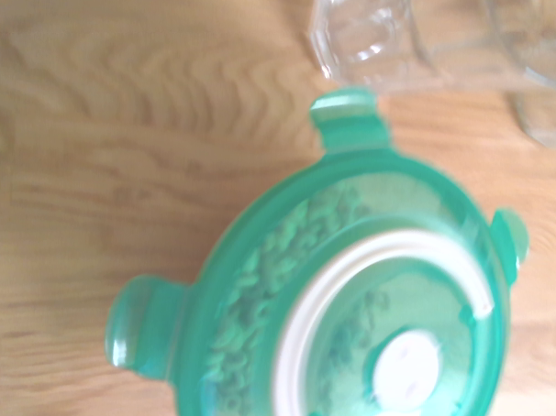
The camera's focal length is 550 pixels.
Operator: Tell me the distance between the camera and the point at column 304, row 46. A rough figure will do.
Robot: 316 millimetres.
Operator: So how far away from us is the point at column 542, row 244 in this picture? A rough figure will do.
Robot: 407 millimetres.
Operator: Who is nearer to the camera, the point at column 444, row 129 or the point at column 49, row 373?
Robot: The point at column 49, row 373.
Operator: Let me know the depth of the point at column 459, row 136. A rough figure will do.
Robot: 359 millimetres.
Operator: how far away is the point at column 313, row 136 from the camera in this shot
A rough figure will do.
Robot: 324 millimetres.
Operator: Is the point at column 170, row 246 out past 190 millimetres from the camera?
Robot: Yes.
